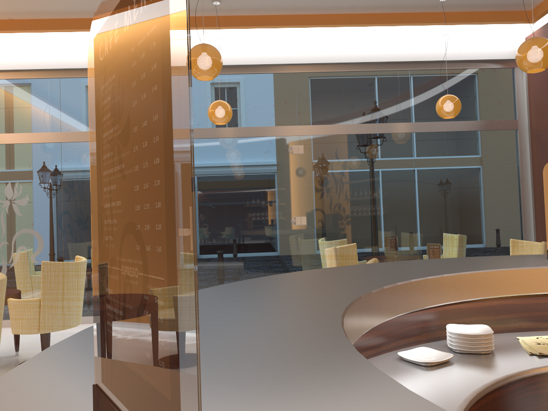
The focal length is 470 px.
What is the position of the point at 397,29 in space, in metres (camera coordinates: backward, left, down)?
(-6.53, -1.70, -2.42)

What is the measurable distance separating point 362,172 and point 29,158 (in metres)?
4.62

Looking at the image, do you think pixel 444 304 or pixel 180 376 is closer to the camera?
pixel 180 376

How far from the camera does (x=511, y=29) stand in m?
6.67

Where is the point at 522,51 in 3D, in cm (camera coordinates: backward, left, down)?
(-399, -208, -129)

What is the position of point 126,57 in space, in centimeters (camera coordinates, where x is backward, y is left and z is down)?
(-39, 12, -12)

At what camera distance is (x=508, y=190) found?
6.79m

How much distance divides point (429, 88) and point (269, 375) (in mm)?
6845

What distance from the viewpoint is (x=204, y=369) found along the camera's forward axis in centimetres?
65

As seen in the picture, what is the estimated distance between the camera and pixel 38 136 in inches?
257

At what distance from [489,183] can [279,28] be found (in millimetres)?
3661

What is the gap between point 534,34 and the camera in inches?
258

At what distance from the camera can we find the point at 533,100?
6636 mm

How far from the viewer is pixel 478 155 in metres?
6.79

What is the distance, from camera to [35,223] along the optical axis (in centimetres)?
650

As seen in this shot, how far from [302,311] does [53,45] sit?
6.73 meters

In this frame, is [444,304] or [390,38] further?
[390,38]

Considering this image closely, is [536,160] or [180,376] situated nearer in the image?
[180,376]

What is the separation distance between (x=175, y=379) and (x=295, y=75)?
265 inches

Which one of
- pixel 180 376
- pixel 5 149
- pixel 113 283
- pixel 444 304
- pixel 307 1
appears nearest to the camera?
pixel 180 376

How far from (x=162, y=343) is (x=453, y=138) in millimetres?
7058

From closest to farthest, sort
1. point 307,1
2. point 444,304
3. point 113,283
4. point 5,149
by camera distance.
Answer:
point 113,283 < point 444,304 < point 307,1 < point 5,149

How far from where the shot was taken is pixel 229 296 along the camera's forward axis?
1.29m
